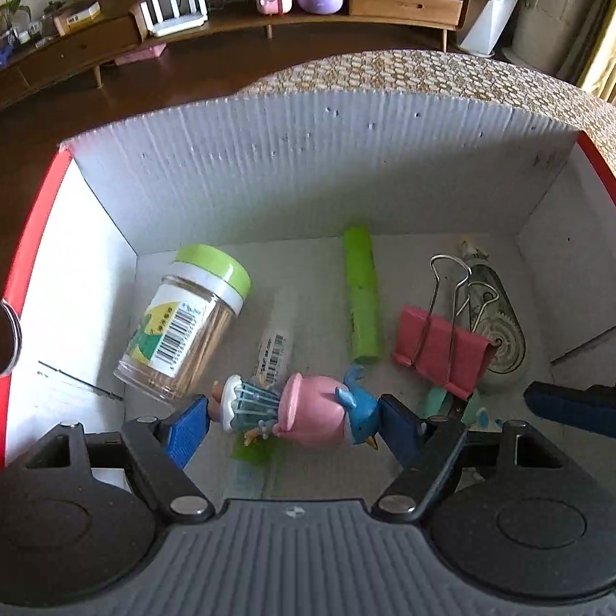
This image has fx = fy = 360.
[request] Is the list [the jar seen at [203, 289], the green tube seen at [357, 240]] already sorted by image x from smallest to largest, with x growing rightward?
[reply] yes
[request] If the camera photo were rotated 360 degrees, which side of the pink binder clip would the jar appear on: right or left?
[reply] left
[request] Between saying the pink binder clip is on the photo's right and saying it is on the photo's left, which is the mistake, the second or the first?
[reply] the second
